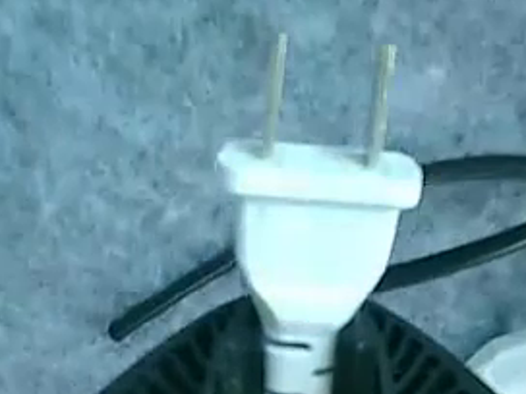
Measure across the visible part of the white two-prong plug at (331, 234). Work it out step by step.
Physical size ~ 2.2 cm
Endpoints: (234, 250), (397, 224)
Apparent size = sqrt((397 - 234)**2 + (250 - 224)**2) = 165 px
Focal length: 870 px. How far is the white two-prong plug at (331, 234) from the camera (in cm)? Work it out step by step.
Distance = focal length * physical size / apparent size = 870 * 2.2 / 165 = 11.6 cm
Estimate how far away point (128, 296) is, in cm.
16.5
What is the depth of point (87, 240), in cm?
16.3
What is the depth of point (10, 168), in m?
0.16
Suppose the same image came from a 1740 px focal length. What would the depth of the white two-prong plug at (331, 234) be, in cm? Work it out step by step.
Distance = focal length * physical size / apparent size = 1740 * 2.2 / 165 = 23.2 cm
